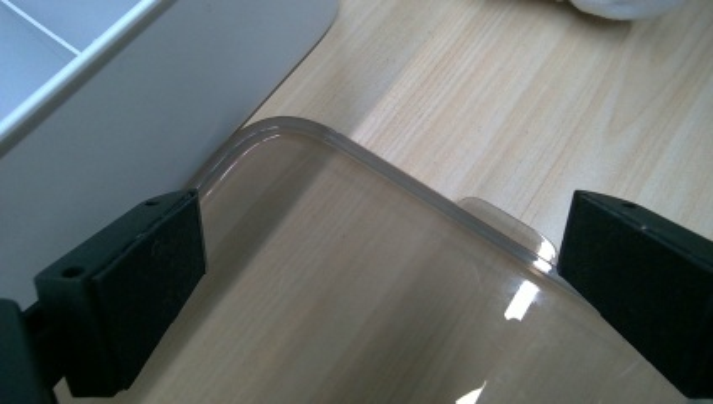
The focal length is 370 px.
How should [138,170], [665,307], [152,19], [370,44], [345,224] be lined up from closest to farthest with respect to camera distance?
[665,307]
[152,19]
[138,170]
[345,224]
[370,44]

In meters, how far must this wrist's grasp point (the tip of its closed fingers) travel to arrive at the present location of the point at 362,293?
0.046

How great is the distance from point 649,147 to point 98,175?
0.710ft

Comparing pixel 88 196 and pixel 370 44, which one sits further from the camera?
pixel 370 44

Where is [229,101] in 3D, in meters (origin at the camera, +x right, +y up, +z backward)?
(-0.051, 0.040, -0.145)

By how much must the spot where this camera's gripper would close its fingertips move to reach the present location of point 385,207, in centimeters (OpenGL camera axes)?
(0.3, 0.0, -4.2)

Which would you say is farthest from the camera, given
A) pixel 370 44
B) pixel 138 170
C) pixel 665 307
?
pixel 370 44

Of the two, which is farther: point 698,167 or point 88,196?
point 698,167

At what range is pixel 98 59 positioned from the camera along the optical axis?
87 millimetres

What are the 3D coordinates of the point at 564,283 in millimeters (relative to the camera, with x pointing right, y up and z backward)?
(81, -32, -141)

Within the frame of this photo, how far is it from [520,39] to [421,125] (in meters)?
0.073

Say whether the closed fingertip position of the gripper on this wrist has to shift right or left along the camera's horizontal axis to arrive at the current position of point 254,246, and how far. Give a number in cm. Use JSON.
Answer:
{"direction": "left", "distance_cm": 5.1}

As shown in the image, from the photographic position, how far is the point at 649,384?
0.130 metres

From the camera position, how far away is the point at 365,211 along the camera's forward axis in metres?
0.153

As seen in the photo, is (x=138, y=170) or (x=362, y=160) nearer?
(x=138, y=170)

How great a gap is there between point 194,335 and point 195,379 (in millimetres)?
15

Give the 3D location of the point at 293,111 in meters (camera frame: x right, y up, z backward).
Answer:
(-0.029, 0.042, -0.170)

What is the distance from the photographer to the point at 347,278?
0.474ft

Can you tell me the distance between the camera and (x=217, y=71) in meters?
0.128

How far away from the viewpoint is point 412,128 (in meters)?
0.167

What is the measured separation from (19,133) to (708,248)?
14.0 centimetres

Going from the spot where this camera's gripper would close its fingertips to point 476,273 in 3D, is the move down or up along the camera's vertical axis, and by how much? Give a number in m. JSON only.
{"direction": "down", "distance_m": 0.026}

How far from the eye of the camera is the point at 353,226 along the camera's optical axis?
152mm

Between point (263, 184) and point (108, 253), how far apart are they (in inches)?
3.86

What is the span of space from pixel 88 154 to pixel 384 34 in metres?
0.142

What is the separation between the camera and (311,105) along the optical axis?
0.562 ft

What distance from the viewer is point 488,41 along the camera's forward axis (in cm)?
18.3
